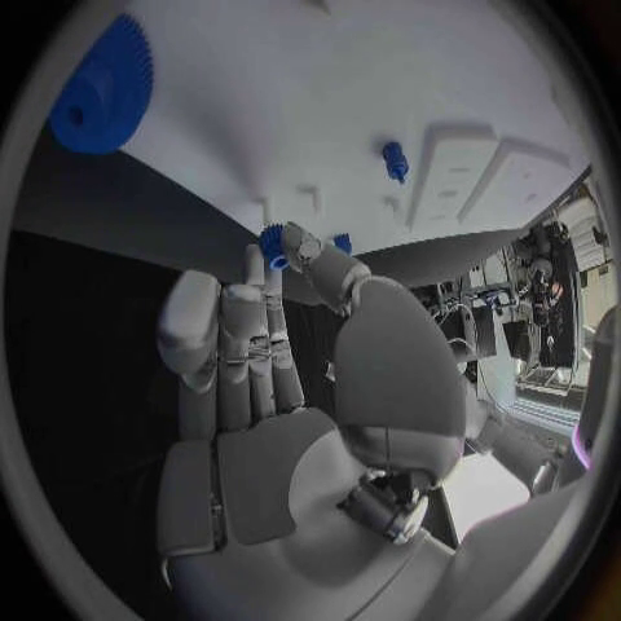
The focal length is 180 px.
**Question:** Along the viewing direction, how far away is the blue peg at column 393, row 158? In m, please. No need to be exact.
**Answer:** About 0.08 metres.

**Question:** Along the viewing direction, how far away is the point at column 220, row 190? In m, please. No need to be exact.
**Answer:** About 0.11 metres.

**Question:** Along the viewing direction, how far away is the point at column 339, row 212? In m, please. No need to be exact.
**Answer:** About 0.15 metres.

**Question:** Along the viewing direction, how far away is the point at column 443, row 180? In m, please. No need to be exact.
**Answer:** About 0.10 metres.

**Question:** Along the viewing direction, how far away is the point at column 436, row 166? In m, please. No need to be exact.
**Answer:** About 0.08 metres.

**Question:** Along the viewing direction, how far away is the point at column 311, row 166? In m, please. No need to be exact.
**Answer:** About 0.10 metres.

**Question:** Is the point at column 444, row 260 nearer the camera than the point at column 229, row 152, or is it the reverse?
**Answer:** The point at column 229, row 152 is nearer.

